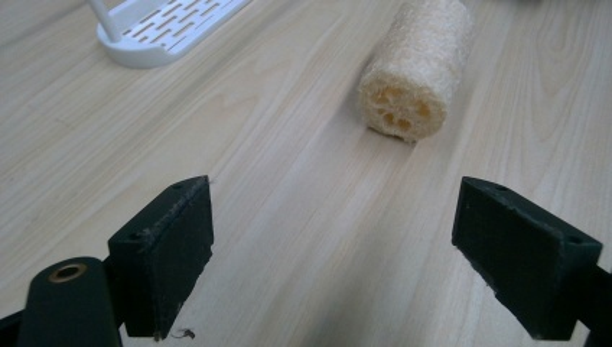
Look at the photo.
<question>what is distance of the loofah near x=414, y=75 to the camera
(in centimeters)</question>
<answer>14.6 cm</answer>
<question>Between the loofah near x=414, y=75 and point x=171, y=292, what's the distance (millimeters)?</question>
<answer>132 mm</answer>
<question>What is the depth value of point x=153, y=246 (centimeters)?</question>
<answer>6.4 cm</answer>
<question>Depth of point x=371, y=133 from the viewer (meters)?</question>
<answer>0.188 m</answer>
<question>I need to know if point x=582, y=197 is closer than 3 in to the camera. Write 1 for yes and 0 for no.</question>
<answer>0</answer>
